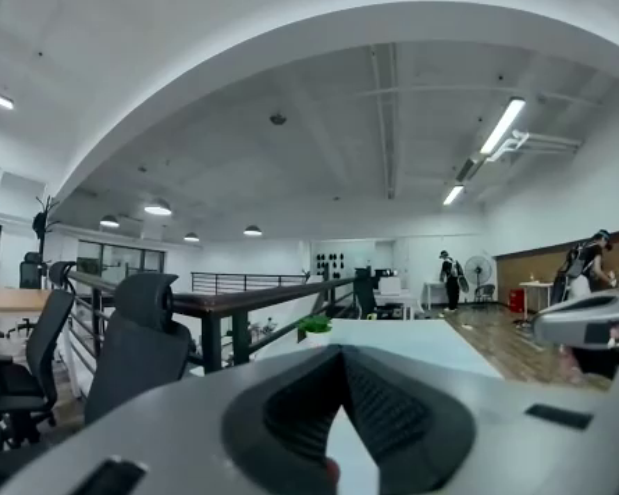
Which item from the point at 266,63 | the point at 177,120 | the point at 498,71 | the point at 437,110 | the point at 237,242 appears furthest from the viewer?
the point at 237,242

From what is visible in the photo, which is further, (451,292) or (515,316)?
(451,292)

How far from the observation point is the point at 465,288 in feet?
15.04

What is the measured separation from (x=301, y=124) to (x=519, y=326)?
5.20 meters

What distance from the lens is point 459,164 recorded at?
3689 millimetres

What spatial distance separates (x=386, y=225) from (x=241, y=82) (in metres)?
4.67

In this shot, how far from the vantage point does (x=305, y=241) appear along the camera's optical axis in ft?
19.62

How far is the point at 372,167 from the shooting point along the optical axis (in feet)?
14.63

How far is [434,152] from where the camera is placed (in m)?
3.44

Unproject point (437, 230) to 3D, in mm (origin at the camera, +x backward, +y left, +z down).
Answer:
(-5102, -3523, -478)

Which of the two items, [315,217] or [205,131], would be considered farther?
[315,217]

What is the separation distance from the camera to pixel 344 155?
4045 mm

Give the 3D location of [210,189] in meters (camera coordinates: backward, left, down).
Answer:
(-5.728, 2.855, -1.625)

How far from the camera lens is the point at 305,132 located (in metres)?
3.43

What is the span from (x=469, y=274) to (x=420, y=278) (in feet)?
4.44

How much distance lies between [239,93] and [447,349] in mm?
3575

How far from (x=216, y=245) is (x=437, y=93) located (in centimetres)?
664.7

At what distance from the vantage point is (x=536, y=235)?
2700mm

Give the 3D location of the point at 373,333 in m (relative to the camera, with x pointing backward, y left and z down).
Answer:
(-1.084, -0.347, 0.483)

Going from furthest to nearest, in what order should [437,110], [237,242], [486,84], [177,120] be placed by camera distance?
[237,242], [177,120], [437,110], [486,84]

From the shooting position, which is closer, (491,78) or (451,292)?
(491,78)

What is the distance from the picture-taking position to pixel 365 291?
99.02 inches

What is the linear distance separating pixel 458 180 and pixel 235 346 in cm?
432.6
